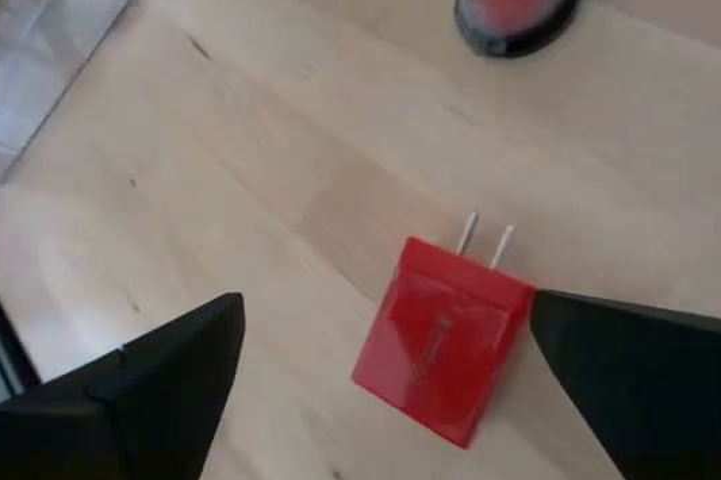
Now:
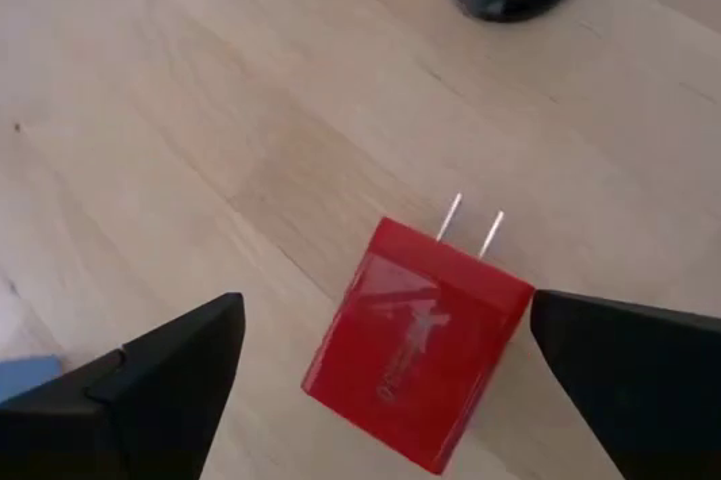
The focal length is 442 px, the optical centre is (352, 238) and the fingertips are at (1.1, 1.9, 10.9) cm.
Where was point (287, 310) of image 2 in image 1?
[344, 318]
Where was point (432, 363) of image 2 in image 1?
[453, 356]
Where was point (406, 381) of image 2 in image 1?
[433, 372]
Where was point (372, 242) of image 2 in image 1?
[401, 259]
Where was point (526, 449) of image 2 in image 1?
[551, 432]
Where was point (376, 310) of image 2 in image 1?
[407, 315]
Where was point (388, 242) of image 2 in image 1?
[414, 258]
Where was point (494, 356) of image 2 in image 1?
[504, 350]
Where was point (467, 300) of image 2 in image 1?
[480, 303]
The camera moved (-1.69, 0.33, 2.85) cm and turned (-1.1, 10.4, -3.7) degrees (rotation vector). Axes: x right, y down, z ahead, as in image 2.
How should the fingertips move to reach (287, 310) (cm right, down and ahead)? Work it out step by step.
Match in image 1: (344, 318)
Lens distortion: small
Corrected for the turn = (344, 318) rotated by (1.1, -10.4, 3.7) degrees = (258, 308)
Parallax in x = 258 − 287 = -29 px
Pixels from centre = 258 − 352 = -94 px
Depth = (focal length × move right − pixels from centre × move ahead) / parallax = (442 × (-1.69) − (-94) × 2.85) / (-29) = (-746.98 − (-267.9)) / (-29) = -479.08 / (-29) = 16.5 cm
Right of the camera = (x − centre x) × depth / focal length = (287 − 352) × 16.5 / 442 = -2.4 cm
Down from the camera = (y − centre y) × depth / focal length = (310 − 238) × 16.5 / 442 = 2.7 cm
Offset = (right, down, depth) − fingertips = (-2.4, 2.7, 16.5) − (1.1, 1.9, 10.9) = (-3.5, 0.8, 5.6) cm
If I closed now, would that point be between the fingertips? no
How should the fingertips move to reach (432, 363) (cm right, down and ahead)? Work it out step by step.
Match in image 1: (453, 356)
Lens distortion: small
Corrected for the turn = (453, 356) rotated by (1.1, -10.4, 3.7) degrees = (364, 348)
Parallax in x = 364 − 432 = -68 px
Pixels from centre = 364 − 352 = 12 px
Depth = (focal length × move right − pixels from centre × move ahead) / parallax = (442 × (-1.69) − 12 × 2.85) / (-68) = (-746.98 − 34.2) / (-68) = -781.18 / (-68) = 11.5 cm
Right of the camera = (x − centre x) × depth / focal length = (432 − 352) × 11.5 / 442 = 2.1 cm
Down from the camera = (y − centre y) × depth / focal length = (363 − 238) × 11.5 / 442 = 3.3 cm
Offset = (right, down, depth) − fingertips = (2.1, 3.3, 11.5) − (1.1, 1.9, 10.9) = (1.0, 1.4, 0.6) cm
If I closed now, would that point be between the fingertips? maybe
